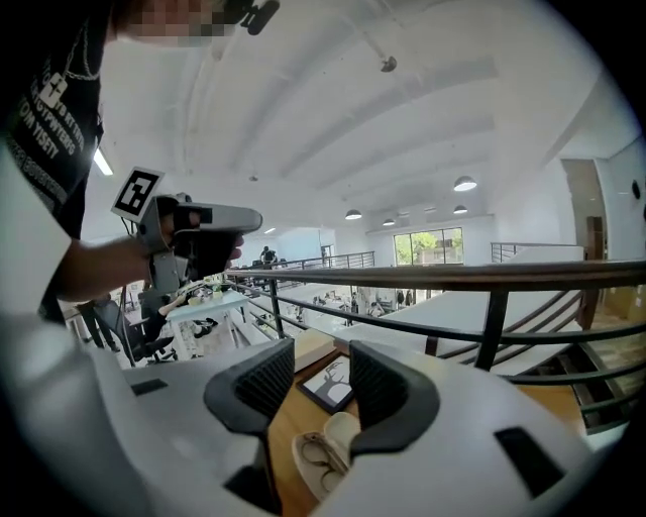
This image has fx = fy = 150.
Say which is more distant from the camera: the point at (296, 181) or the point at (211, 163).
Options: the point at (296, 181) | the point at (211, 163)
the point at (296, 181)
Which sits in front relative to the camera, the point at (333, 366) or the point at (210, 190)?
Options: the point at (210, 190) | the point at (333, 366)
the point at (333, 366)
In this image, is the point at (236, 169) over 200 cm away from the camera?
Options: Yes | No
Yes
